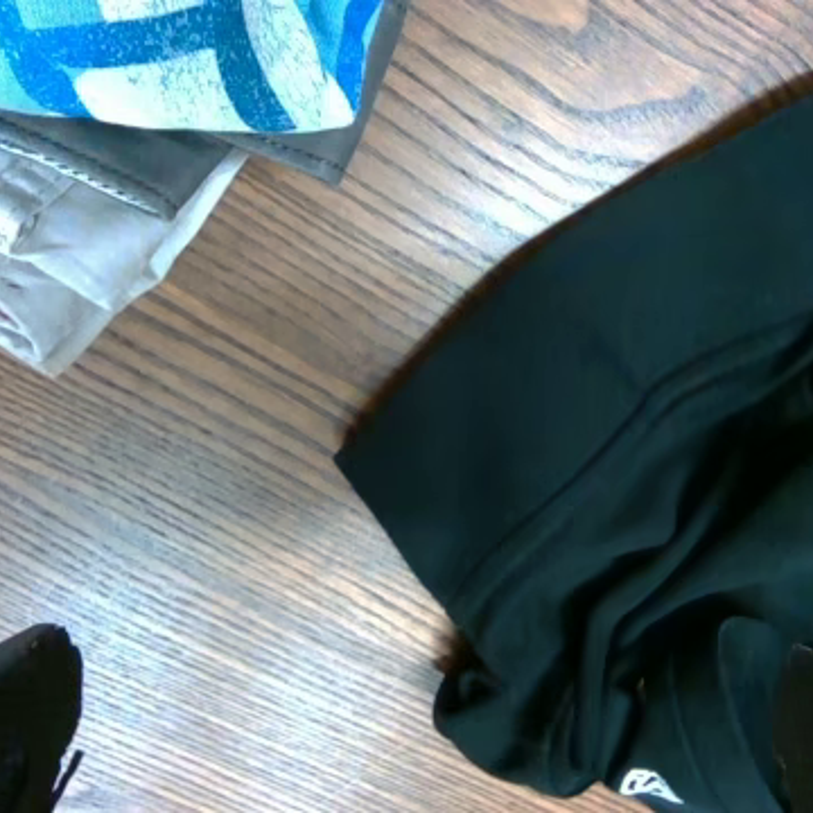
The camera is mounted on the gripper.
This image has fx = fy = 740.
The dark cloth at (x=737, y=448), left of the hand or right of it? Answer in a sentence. Measured against the claw, the dark cloth at (x=737, y=448) lies right.
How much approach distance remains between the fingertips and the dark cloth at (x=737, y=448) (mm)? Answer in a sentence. Measured along the approach axis, the fingertips are short of the dark cloth at (x=737, y=448) by 116 millimetres.
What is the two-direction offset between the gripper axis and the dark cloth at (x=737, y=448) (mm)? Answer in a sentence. To center the dark cloth at (x=737, y=448) on the tool axis, the gripper moves 90 millimetres right and 32 millimetres down.
